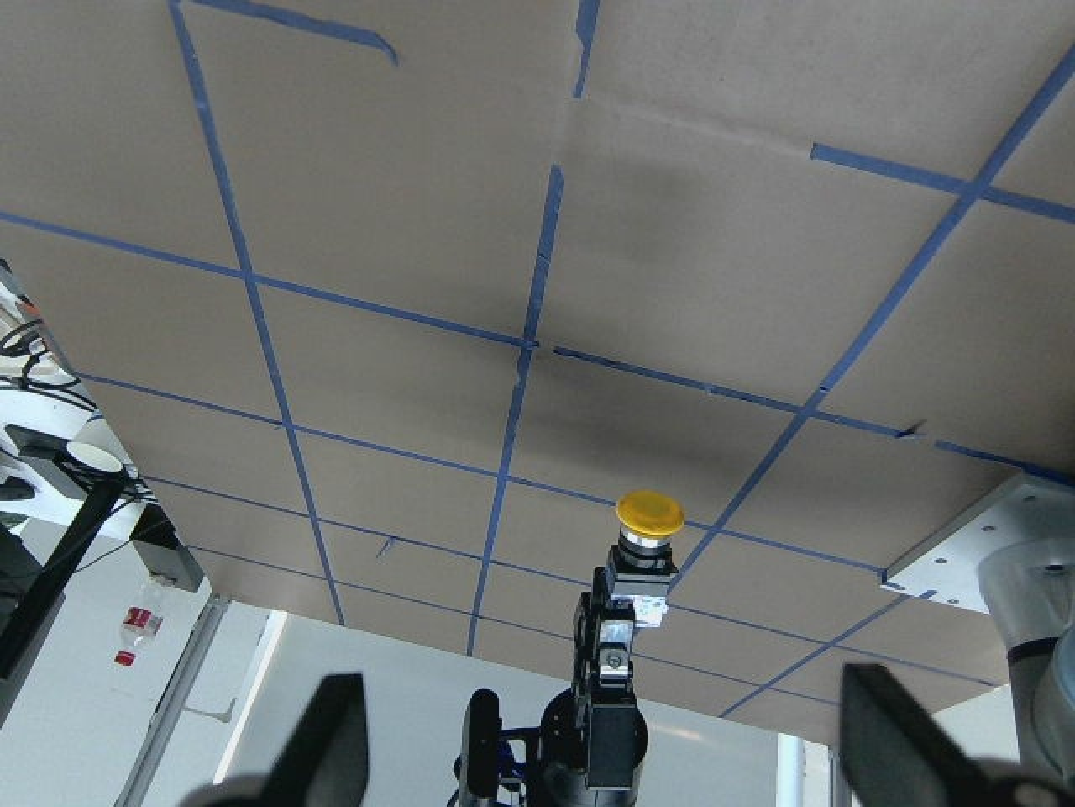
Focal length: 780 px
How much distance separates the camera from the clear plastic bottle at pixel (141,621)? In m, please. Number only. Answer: 1.408
